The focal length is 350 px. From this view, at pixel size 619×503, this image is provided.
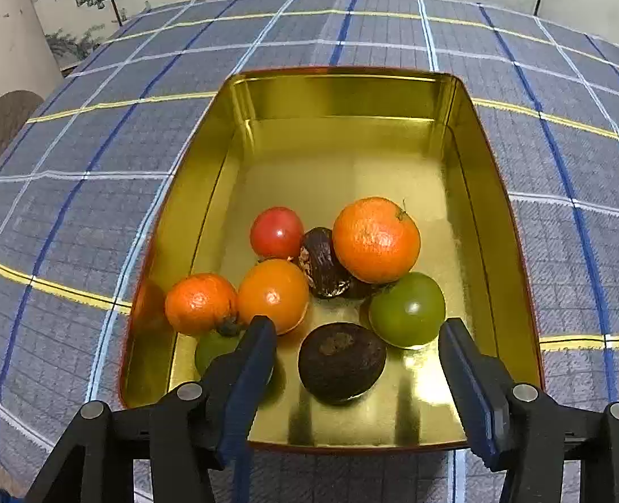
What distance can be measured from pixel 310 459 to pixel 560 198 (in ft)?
0.787

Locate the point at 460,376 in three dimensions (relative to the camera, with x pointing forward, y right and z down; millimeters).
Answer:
(88, 42, 37)

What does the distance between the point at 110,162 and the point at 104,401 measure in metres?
0.207

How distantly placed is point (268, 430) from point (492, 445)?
12.1cm

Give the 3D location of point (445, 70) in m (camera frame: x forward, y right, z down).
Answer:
(0.303, 0.136, -0.187)

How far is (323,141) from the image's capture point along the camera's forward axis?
0.829ft

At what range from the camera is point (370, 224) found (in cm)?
14.4

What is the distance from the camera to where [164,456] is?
0.190 ft

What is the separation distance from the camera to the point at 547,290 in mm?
175

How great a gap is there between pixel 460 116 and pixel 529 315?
0.520 ft

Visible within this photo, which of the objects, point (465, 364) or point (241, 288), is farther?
point (241, 288)

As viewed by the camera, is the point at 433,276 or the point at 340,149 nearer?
the point at 433,276

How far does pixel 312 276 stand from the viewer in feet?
0.570

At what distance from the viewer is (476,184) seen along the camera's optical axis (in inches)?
7.74

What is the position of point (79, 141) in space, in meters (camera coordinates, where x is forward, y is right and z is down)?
(0.306, -0.256, -0.113)

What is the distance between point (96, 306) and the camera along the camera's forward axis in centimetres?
20.2

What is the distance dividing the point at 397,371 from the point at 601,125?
32.7cm

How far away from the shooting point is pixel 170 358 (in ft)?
0.570

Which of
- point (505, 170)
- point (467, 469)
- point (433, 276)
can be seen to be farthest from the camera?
point (505, 170)

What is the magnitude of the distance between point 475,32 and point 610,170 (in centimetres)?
26.5

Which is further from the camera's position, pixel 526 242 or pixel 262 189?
pixel 262 189

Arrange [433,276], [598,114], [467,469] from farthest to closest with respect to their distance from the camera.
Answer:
[598,114] > [433,276] > [467,469]

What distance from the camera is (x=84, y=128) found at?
0.317 m
